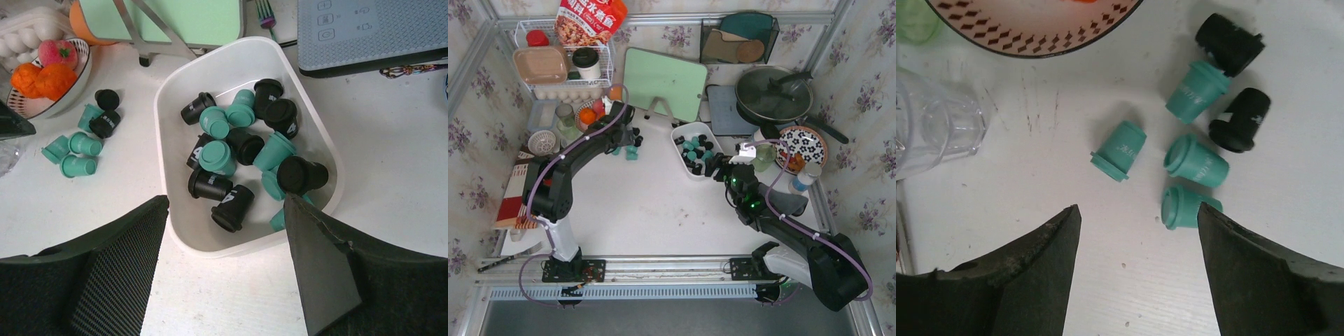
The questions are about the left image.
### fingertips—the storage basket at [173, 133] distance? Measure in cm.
21.5cm away.

